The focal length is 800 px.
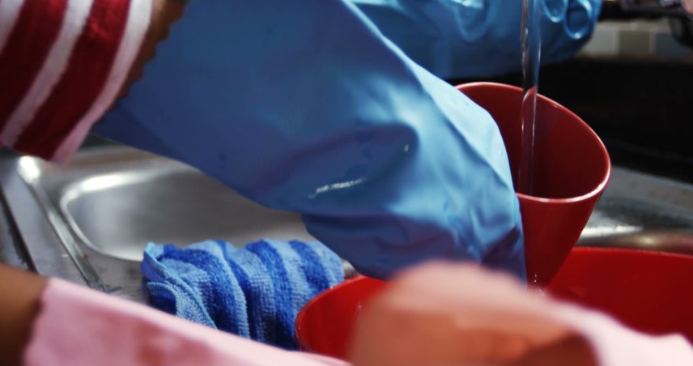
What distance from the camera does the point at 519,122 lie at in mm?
569

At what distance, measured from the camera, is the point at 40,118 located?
0.39 m

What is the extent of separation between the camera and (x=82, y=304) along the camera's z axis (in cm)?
32

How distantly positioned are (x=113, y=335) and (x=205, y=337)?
37 millimetres

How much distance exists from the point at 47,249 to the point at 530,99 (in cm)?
50

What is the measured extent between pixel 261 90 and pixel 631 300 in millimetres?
386

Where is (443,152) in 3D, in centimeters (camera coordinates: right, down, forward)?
(5, -2, 43)

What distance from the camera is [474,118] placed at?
1.51 feet

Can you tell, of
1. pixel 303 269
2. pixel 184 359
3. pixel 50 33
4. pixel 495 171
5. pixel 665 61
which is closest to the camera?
pixel 184 359

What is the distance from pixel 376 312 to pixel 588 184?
0.33 metres

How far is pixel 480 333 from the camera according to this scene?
0.23 metres

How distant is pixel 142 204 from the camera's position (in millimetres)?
1097

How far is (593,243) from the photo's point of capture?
0.80 m

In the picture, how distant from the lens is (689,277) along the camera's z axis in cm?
61

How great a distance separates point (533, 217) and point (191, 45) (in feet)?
0.70

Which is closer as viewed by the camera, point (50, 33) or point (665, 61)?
point (50, 33)

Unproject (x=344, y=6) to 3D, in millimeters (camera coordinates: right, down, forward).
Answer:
(-1, -91, 412)

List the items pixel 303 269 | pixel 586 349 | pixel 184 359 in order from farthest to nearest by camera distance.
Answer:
pixel 303 269
pixel 184 359
pixel 586 349

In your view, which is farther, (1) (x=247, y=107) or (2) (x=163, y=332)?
(1) (x=247, y=107)

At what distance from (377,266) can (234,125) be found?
11cm

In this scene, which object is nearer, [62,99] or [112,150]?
[62,99]

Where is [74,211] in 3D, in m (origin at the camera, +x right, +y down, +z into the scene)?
(-0.35, 0.04, 1.03)

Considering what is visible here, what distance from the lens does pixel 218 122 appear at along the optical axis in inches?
16.6
